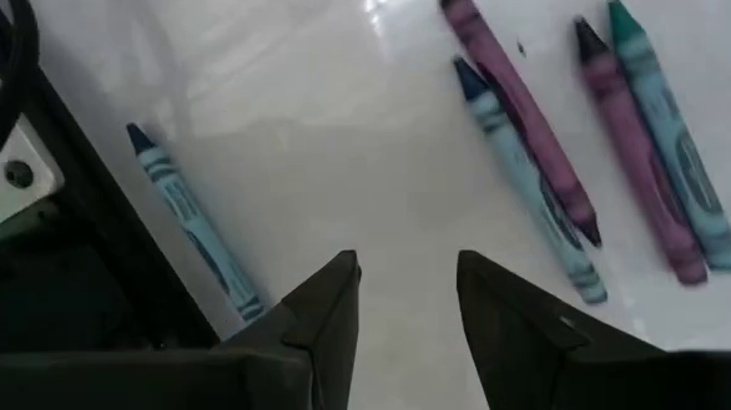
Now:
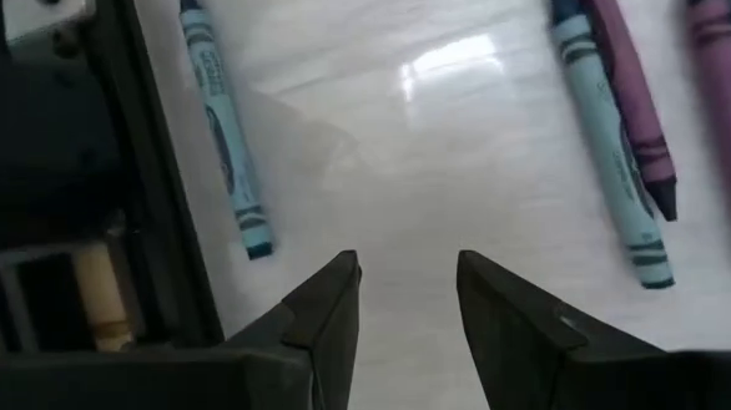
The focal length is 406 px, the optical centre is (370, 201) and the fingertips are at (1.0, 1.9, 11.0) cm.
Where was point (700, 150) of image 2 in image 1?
[614, 185]
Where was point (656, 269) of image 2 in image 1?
[593, 289]
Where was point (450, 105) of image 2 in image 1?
[394, 181]
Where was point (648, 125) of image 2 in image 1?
[564, 176]
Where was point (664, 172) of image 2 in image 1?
[585, 211]
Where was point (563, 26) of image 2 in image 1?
[476, 103]
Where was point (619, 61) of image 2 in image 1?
[530, 128]
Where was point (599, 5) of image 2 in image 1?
[502, 83]
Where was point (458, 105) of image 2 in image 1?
[399, 177]
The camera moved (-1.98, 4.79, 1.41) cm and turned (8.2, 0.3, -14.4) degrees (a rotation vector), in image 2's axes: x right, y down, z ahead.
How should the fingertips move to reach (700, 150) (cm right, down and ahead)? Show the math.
Same point in image 1: (614, 185)
Lens distortion: small
Corrected for the turn = (614, 185) rotated by (-8.2, -0.3, 14.4) degrees = (604, 305)
Disparity in y = 305 - 150 = 155 px
Pixels from centre = 305 - 201 = 104 px
Depth = (focal length * move down - pixels from centre * move ahead) / disparity = (406 * 4.79 - 104 * 1.41) / 155 = (1944.74 - 146.64) / 155 = 1798.1 / 155 = 11.6 cm
Right of the camera: about 9.6 cm
Down from the camera: about -1.5 cm
Offset = (right, down, depth) - fingertips = (9.6, -1.5, 11.6) - (1.0, 1.9, 11.0) = (8.6, -3.4, 0.6) cm
Between the fingers? no
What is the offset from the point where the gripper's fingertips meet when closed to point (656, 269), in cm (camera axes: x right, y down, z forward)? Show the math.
Same point in image 1: (593, 289)
Lens distortion: small
Corrected for the turn = (593, 289) rotated by (-8.2, -0.3, 14.4) degrees = (564, 408)
Disparity in y = 408 - 269 = 139 px
Pixels from centre = 408 - 201 = 207 px
Depth = (focal length * move down - pixels from centre * move ahead) / disparity = (406 * 4.79 - 207 * 1.41) / 139 = (1944.74 - 291.87) / 139 = 1652.87 / 139 = 11.9 cm
Right of the camera = (x - centre x) * depth / focal length = (656 - 370) * 11.9 / 406 = 8.4 cm
Down from the camera = (y - centre y) * depth / focal length = (269 - 201) * 11.9 / 406 = 2.0 cm
Offset = (right, down, depth) - fingertips = (8.4, 2.0, 11.9) - (1.0, 1.9, 11.0) = (7.4, 0.1, 0.9) cm
Between the fingers? no
